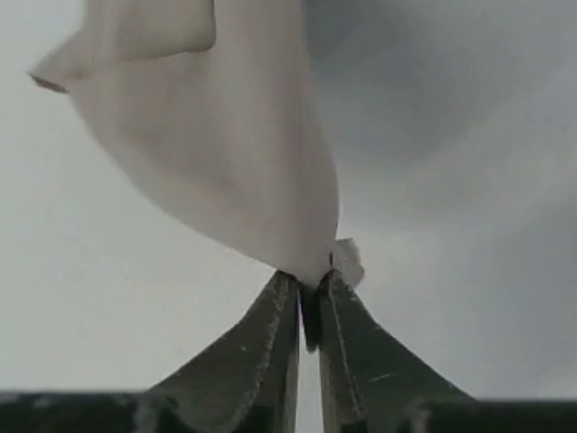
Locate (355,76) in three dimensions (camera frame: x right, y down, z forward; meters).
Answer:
(0.028, -0.059, 0.271)

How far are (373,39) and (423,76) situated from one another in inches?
1.03

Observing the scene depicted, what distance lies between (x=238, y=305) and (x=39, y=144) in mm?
132

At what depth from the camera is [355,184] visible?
27.5cm

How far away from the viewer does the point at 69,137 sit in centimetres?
32.5

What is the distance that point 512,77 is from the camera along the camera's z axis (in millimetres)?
250

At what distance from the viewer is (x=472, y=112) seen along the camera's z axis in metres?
0.256

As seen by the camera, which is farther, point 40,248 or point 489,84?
point 40,248

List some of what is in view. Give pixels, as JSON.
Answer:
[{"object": "cloth", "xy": [213, 87]}]

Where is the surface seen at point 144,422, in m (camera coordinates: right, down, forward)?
(-0.009, 0.012, 0.039)

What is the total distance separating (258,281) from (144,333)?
0.065 m

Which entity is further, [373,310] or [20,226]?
[20,226]

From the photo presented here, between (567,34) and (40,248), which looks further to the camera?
(40,248)

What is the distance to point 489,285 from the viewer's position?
0.258 metres

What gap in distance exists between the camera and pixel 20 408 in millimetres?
35

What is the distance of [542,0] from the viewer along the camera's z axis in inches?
9.60

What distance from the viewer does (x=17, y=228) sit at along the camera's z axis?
339 mm

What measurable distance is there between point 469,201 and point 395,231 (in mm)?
32
